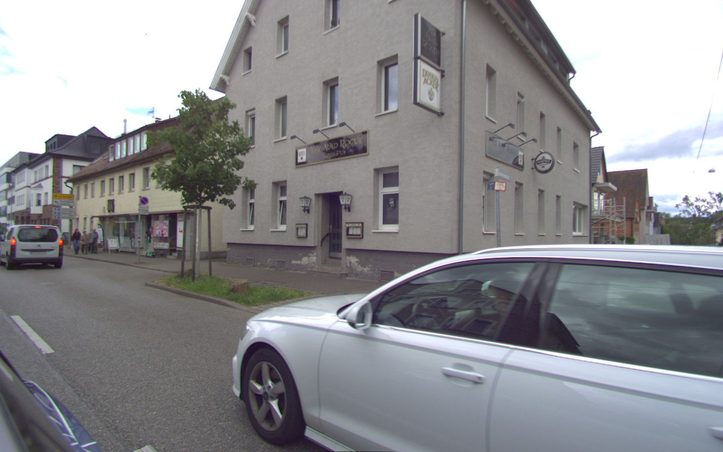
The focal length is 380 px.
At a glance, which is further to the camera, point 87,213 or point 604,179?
point 604,179

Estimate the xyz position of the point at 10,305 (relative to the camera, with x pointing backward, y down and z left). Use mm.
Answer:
(-7488, 1560, 6880)

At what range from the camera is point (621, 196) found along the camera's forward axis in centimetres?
4881

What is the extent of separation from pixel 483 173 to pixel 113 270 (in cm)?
1470

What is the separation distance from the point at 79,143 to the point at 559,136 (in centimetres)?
4771

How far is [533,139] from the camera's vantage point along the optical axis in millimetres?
12839

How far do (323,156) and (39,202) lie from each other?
45.8 meters

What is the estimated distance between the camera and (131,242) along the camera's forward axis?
86.2 ft

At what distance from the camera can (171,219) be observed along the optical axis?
2146cm

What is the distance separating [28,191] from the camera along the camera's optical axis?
48.8 meters

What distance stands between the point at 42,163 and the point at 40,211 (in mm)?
5242

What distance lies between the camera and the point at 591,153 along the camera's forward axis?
23.7 m

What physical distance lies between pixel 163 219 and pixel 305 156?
13114mm

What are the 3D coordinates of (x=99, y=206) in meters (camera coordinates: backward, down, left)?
(-29.36, -1.36, 20.04)

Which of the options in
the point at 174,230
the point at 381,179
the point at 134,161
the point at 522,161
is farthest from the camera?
the point at 134,161

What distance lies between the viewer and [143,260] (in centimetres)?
1993

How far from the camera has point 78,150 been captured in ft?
136

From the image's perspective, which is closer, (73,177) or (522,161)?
(522,161)

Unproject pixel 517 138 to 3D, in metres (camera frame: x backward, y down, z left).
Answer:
(-13.20, -2.94, -5.68)

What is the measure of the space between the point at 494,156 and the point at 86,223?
3360 cm

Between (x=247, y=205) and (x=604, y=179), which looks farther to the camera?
(x=604, y=179)

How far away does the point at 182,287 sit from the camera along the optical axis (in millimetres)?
9620

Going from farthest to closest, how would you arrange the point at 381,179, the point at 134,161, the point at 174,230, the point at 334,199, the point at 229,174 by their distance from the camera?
the point at 134,161
the point at 174,230
the point at 334,199
the point at 229,174
the point at 381,179
